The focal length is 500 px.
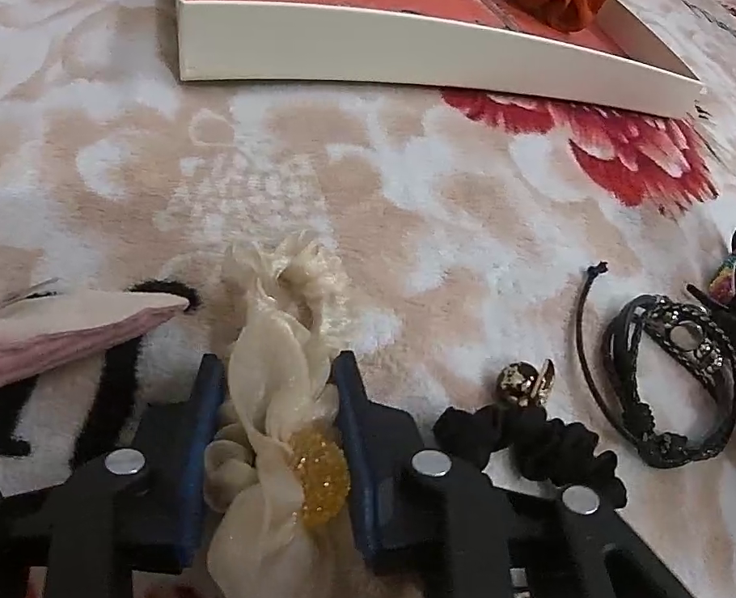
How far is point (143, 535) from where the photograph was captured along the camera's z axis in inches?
2.54

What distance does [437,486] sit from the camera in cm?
7.8

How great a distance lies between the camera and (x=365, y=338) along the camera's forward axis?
14.2 cm

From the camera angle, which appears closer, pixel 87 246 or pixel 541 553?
pixel 541 553

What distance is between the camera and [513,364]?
143 mm

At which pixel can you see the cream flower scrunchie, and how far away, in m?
(277,460), 0.094 m

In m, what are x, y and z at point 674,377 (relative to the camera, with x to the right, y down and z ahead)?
(0.119, 0.032, 0.164)

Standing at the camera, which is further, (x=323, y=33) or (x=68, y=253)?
(x=323, y=33)

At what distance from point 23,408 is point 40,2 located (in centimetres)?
21.6

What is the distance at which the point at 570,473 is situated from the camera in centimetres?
12.1

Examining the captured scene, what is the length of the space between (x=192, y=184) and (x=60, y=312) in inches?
2.71

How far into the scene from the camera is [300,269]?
125mm

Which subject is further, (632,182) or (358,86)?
(632,182)

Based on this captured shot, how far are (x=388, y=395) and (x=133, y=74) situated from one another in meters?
0.154

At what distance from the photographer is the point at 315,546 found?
0.092 m

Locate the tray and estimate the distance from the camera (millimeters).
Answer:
[407, 56], 189 millimeters

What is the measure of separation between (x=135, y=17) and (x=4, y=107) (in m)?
0.079

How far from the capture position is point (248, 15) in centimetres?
15.1

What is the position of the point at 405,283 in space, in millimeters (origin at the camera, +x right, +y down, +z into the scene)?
(12, -5, 156)
